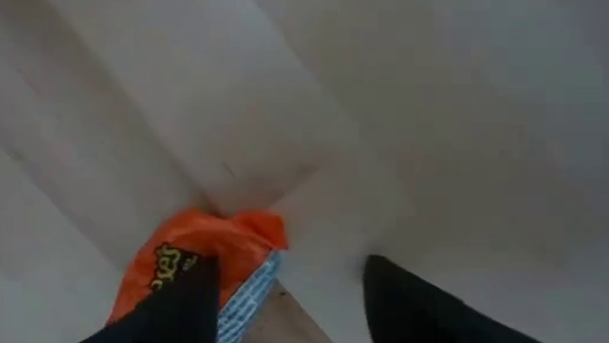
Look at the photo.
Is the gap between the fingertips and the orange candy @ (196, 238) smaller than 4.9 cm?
yes
